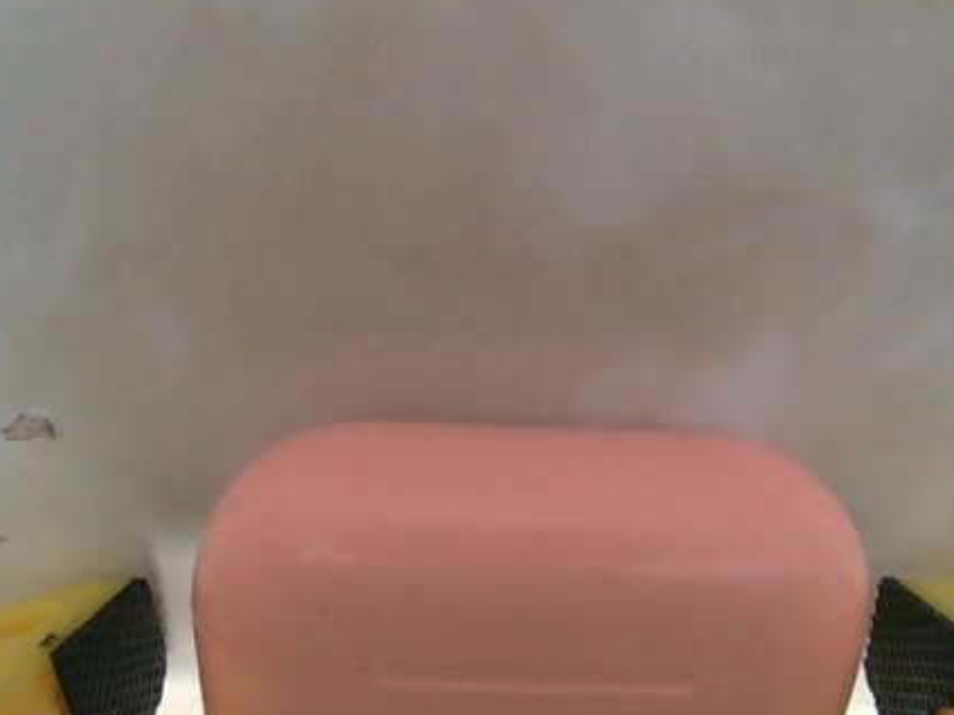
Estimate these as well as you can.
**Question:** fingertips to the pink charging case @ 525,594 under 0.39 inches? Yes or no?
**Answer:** No

